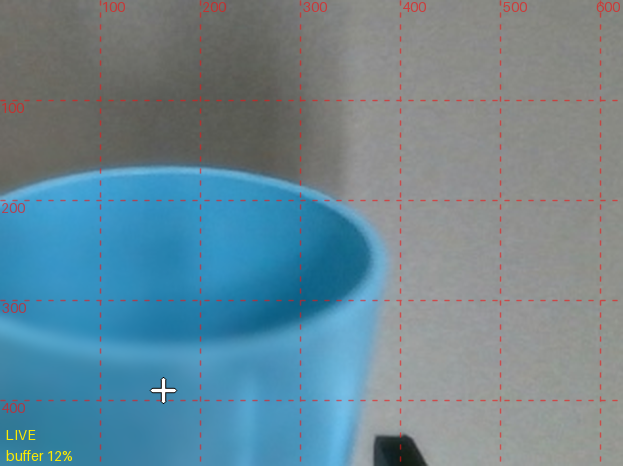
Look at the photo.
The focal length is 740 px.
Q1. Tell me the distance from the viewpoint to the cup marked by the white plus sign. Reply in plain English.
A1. The depth is 109 mm.

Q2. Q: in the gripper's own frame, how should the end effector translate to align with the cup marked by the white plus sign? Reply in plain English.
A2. You'd go 4 mm to the right and 35 mm up.

